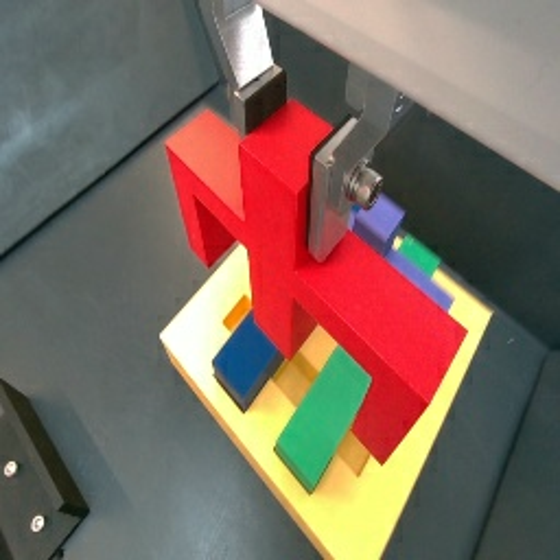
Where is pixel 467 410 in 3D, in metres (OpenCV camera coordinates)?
(0.199, 0.101, 0.349)

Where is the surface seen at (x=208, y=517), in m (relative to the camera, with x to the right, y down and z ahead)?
(-0.059, 0.162, 0.307)

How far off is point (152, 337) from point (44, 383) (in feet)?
0.370

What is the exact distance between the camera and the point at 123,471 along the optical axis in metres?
0.321

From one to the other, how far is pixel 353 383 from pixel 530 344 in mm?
248

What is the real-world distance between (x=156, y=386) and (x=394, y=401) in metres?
0.281

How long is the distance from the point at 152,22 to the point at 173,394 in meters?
0.401

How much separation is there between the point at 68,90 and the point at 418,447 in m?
0.510

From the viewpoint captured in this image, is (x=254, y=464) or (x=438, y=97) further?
(x=254, y=464)

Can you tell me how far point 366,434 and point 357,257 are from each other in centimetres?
7.1

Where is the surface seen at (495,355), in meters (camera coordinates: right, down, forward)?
(0.246, 0.063, 0.375)

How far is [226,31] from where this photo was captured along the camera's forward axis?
0.120 meters

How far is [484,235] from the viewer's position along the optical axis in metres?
0.366

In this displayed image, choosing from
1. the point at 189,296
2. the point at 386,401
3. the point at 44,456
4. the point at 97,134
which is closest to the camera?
the point at 386,401

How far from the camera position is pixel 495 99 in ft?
0.195

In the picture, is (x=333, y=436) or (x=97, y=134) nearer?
(x=333, y=436)

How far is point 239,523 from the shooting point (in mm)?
305

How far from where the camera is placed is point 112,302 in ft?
1.292

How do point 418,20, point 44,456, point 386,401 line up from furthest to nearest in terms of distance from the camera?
point 44,456
point 386,401
point 418,20

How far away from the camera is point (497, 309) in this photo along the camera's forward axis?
0.398 meters

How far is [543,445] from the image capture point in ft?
1.019

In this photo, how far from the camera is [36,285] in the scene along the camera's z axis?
40.2cm

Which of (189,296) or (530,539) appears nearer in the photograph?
(530,539)
